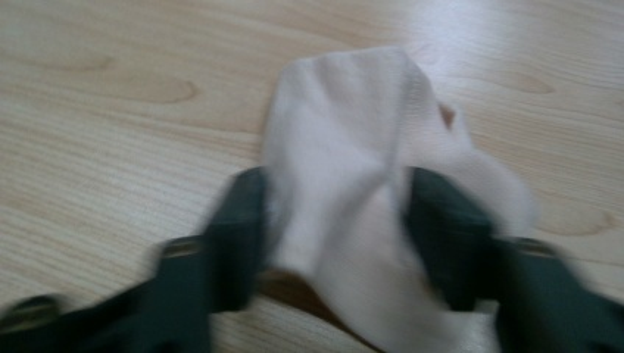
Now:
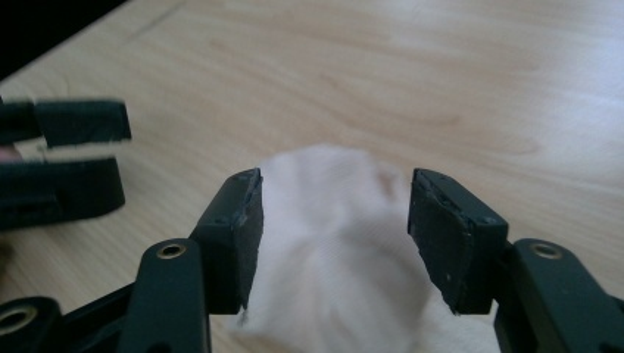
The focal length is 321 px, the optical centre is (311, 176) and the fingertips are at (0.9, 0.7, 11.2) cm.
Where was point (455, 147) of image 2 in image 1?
[95, 101]
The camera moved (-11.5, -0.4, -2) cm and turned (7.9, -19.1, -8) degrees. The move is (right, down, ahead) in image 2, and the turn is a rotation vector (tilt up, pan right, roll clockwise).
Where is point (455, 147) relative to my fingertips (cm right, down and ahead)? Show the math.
In image 1: (95, 101)
Lens distortion: small
With the camera's turn undone = (95, 101) rotated by (-7.9, 19.1, 8) degrees = (236, 136)
Disparity in x = 236 - 455 = -219 px
Pixels from centre = 236 - 311 = -75 px
Depth = (focal length * move right - pixels from centre * move ahead) / disparity = (321 * (-11.5) - (-75) * (-2)) / (-219) = (-3691.5 - 150) / (-219) = -3841.5 / (-219) = 17.5 cm
Right of the camera = (x - centre x) * depth / focal length = (455 - 311) * 17.5 / 321 = 7.9 cm
Down from the camera = (y - centre y) * depth / focal length = (147 - 176) * 17.5 / 321 = -1.6 cm
Offset = (right, down, depth) - fingertips = (7.9, -1.6, 17.5) - (0.9, 0.7, 11.2) = (7.0, -2.3, 6.3) cm
If I closed now, would that point be between the fingertips? no
